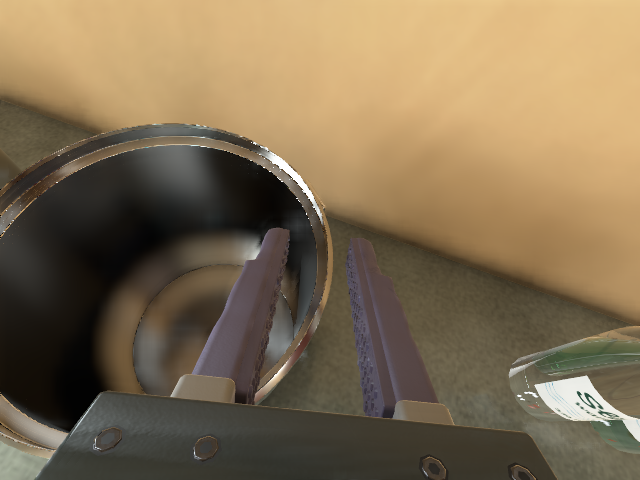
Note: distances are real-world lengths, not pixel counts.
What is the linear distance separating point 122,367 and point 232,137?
0.22 meters

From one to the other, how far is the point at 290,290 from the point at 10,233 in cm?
20.6

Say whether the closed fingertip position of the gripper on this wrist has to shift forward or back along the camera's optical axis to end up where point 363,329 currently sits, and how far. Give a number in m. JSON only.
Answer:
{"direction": "back", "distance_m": 0.064}

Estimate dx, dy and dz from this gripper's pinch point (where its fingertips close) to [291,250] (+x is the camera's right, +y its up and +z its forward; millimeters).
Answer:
(-23, -5, 94)

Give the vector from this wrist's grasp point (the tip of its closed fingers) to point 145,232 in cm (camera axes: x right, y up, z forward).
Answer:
(-15.0, 1.0, 10.7)

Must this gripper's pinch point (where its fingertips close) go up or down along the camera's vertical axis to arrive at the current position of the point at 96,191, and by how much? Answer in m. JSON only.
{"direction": "up", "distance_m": 0.037}

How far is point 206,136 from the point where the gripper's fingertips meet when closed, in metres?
0.12

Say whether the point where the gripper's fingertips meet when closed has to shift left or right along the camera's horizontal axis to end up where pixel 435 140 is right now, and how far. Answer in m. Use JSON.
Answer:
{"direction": "right", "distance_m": 0.104}

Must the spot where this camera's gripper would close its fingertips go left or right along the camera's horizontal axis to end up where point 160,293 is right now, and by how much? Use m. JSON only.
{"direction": "left", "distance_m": 0.169}

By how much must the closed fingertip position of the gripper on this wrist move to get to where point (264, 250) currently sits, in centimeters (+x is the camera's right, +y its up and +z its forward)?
(-2.3, -0.1, -2.9)

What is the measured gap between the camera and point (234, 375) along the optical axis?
7.6 centimetres

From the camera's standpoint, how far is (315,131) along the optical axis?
1.057ft

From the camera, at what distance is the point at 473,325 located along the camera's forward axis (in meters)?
0.36

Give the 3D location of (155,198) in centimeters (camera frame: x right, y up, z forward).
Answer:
(-13.2, 3.3, 25.5)

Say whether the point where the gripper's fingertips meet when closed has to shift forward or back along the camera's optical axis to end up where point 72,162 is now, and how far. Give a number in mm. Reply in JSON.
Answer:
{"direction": "forward", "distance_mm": 34}

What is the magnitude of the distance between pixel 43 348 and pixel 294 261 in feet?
0.56

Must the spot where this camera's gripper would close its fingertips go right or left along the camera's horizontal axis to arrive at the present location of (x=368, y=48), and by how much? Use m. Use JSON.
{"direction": "right", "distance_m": 0.037}

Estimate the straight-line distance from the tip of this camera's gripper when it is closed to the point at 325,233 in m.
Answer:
0.03

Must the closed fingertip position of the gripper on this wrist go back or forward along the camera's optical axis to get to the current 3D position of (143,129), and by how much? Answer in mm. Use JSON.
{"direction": "forward", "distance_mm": 45}

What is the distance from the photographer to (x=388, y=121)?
0.28 meters
